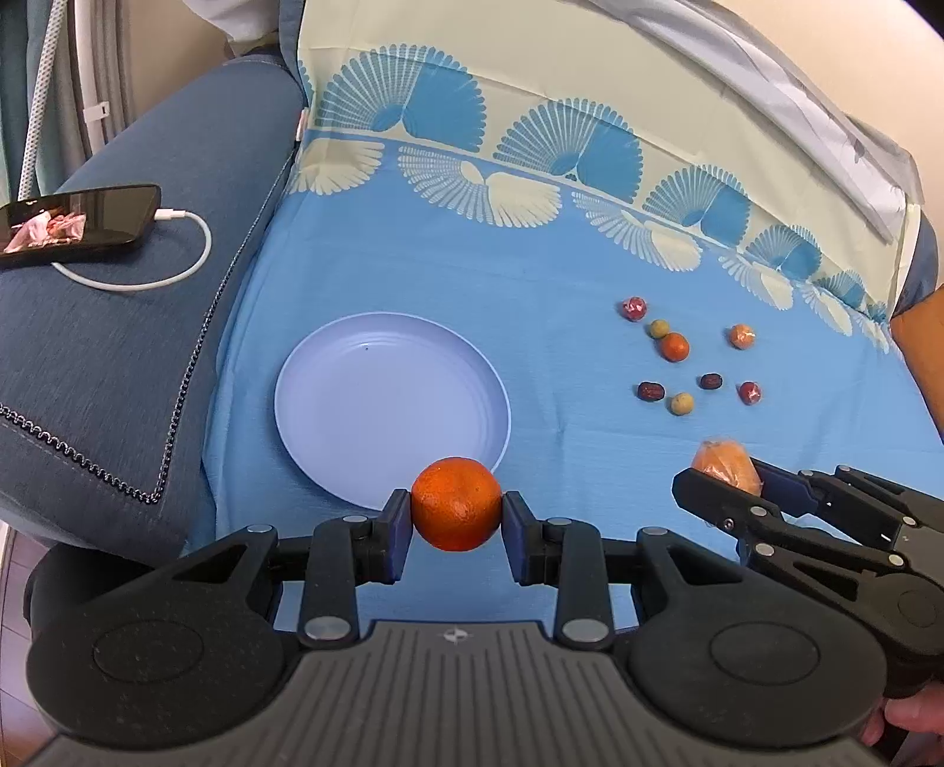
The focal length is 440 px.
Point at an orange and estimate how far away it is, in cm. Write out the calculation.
Position in the image: (457, 496)
Endpoints: (456, 457), (456, 551)
Size in the image = 551 - 457 = 94 px
True size ≈ 3.3 cm
Distance from the camera = focal length * true size / size in the image = 440 * 3.3 / 94 = 15.4 cm
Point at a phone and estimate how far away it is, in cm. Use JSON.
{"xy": [110, 225], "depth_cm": 20.7}
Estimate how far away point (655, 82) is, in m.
0.547
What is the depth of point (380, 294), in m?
0.463
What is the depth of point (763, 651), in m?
0.045
